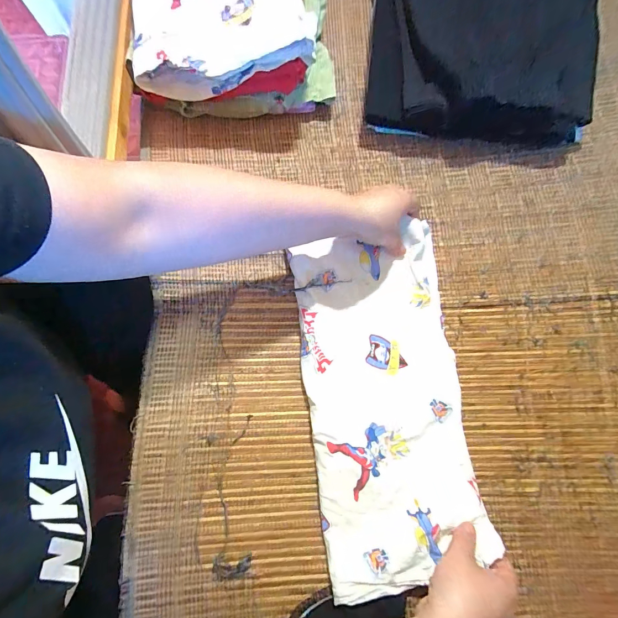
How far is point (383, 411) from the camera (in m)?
0.364
